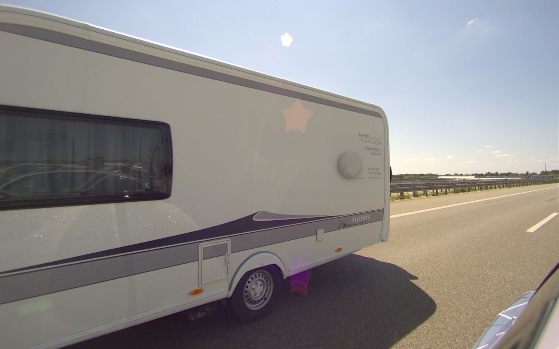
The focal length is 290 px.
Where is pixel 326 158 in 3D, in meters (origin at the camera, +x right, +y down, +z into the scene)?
(0.64, -0.16, 3.68)

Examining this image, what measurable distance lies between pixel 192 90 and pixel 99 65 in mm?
723

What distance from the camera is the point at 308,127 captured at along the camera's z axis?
11.4ft

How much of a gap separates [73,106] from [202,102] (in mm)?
964

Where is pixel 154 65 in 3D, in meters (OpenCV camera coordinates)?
(-0.95, -0.80, 2.27)

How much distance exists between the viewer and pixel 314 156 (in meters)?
3.53

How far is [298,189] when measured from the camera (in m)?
3.36

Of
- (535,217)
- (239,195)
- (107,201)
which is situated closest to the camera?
(107,201)

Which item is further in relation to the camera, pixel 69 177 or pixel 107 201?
pixel 107 201

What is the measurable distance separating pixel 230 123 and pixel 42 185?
4.81ft

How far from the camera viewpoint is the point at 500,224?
29.1 ft

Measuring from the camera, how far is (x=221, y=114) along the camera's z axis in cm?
270

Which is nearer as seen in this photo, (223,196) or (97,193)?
(97,193)

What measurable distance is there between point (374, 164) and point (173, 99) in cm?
333

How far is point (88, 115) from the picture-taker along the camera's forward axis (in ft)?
6.55

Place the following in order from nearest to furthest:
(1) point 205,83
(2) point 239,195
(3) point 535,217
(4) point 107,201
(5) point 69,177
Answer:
(5) point 69,177 → (4) point 107,201 → (1) point 205,83 → (2) point 239,195 → (3) point 535,217

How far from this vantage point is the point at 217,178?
109 inches

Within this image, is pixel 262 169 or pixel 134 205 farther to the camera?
pixel 262 169

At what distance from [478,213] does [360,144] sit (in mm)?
9692

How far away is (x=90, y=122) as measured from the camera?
1995 mm

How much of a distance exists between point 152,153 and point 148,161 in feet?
0.23

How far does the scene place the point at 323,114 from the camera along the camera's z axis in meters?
3.66

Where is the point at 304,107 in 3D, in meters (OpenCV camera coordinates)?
(0.34, -0.73, 3.43)
